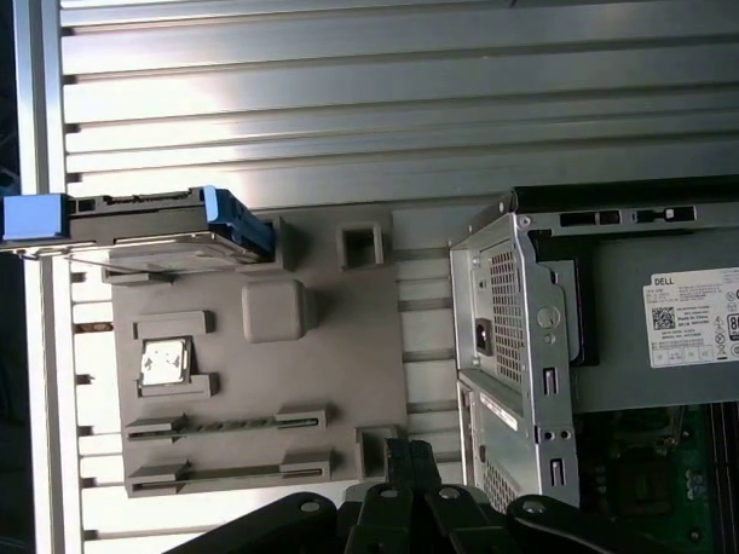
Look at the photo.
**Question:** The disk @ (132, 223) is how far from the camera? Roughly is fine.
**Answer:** roughly 22 centimetres

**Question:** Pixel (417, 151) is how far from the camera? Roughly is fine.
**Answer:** roughly 38 centimetres

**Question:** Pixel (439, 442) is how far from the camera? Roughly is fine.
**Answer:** roughly 37 centimetres

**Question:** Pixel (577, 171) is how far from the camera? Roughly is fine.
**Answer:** roughly 38 centimetres

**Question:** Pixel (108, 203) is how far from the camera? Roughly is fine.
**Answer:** roughly 22 centimetres

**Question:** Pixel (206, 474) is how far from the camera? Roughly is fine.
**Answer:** roughly 36 centimetres

